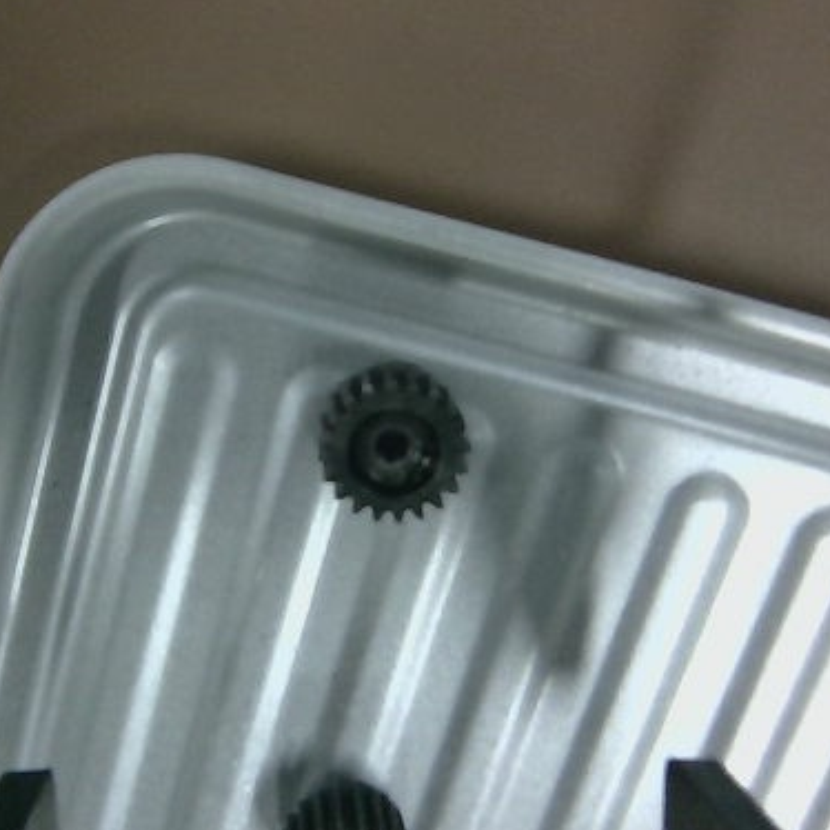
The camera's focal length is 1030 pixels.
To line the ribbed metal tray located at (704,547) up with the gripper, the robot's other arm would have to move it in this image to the left.
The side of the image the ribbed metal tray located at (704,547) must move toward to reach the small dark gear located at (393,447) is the left.
